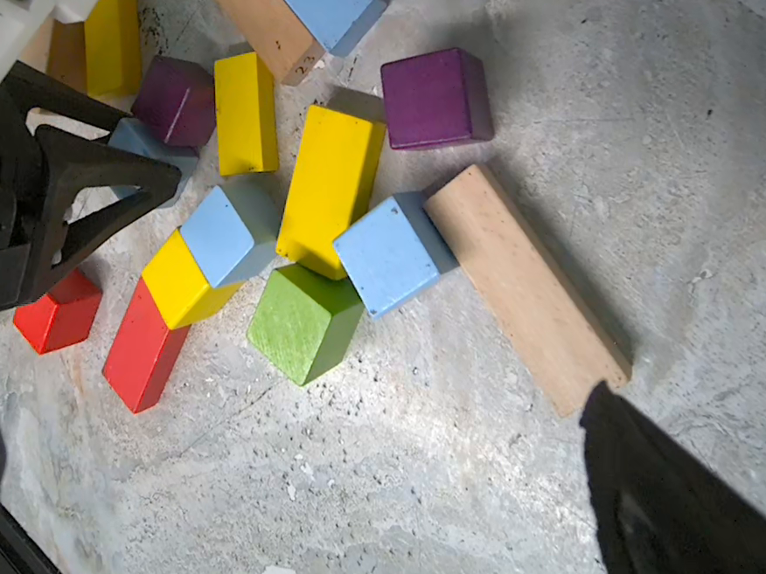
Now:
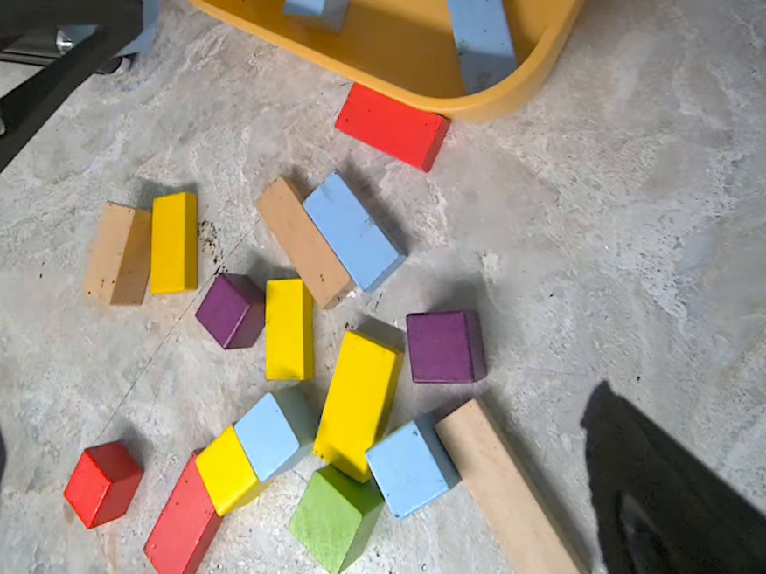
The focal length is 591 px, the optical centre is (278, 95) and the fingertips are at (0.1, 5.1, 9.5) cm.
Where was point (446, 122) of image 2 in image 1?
out of view
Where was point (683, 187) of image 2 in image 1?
out of view
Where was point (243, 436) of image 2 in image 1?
[191, 240]
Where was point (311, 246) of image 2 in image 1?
[265, 9]
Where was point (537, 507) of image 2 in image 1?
[559, 287]
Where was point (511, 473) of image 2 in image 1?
[524, 251]
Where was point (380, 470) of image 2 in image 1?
[351, 262]
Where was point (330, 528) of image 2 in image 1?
[293, 332]
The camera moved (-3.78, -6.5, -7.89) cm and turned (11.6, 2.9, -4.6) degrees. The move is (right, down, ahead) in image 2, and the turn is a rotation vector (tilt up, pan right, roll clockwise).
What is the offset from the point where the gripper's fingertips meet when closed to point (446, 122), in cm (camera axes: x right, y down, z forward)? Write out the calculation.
In image 1: out of view, so can't triangulate
Depth ~ 32.7 cm
Right of the camera = (x - centre x) * depth / focal length = (446 - 278) * 32.7 / 591 = 9.3 cm
Down from the camera = (y - centre y) * depth / focal length = (122 - 95) * 32.7 / 591 = 1.5 cm
From the fingertips = (right, down, depth) - fingertips = (9.3, 1.5, 32.7) - (0.1, 5.1, 9.5) = (9.2, -3.6, 23.2) cm
Would the fingertips close on that exact spot? no
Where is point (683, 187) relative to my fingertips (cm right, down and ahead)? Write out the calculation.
In image 1: out of view, so can't triangulate
Depth ~ 27.4 cm
Right of the camera ~ 18.8 cm
Down from the camera ~ 4.0 cm
From the fingertips = (right, down, depth) - fingertips = (18.8, 4.0, 27.4) - (0.1, 5.1, 9.5) = (18.7, -1.1, 17.9) cm
Would the fingertips close on that exact spot? no
